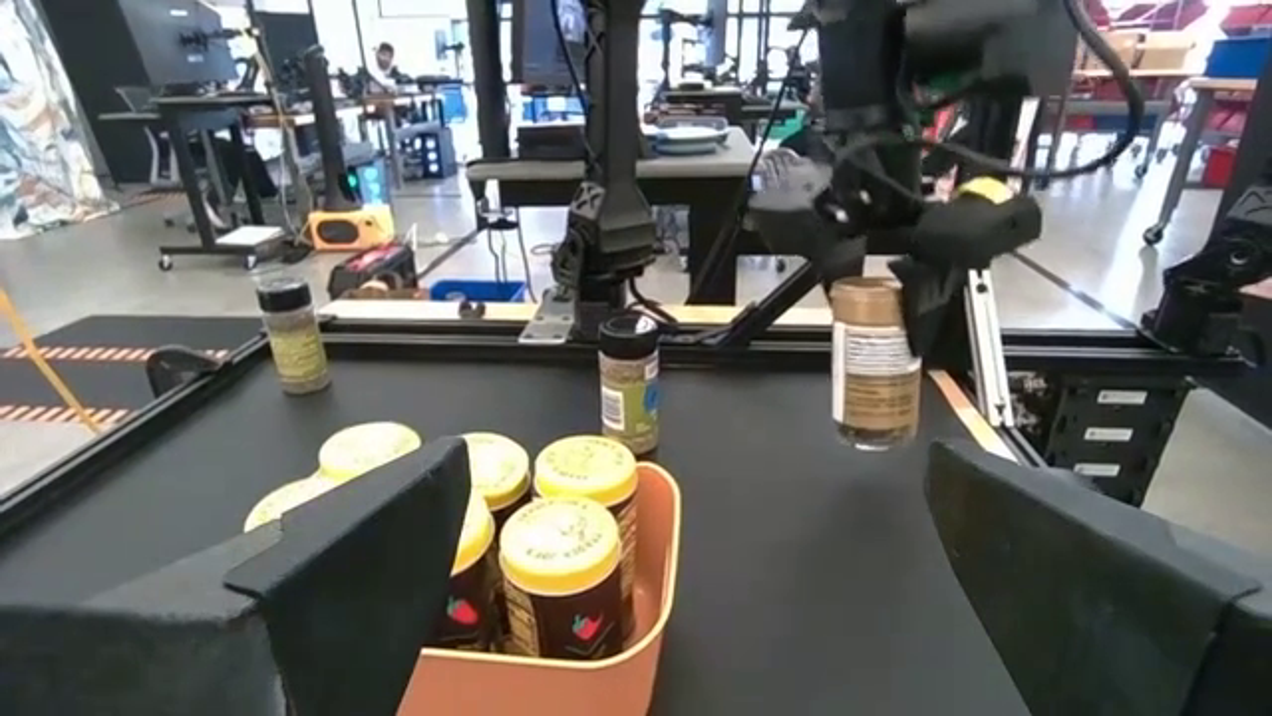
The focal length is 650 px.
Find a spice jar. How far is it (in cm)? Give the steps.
Location: (875, 362)
Opposite edges: (876, 277), (876, 448)
Size in pixels = 448 - 277 = 171 px
True size ≈ 12.0 cm
Depth = focal length * true size / size in pixels = 650 * 12.0 / 171 = 45.6 cm
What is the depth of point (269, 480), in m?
0.49
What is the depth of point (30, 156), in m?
4.14
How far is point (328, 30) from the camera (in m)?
4.39
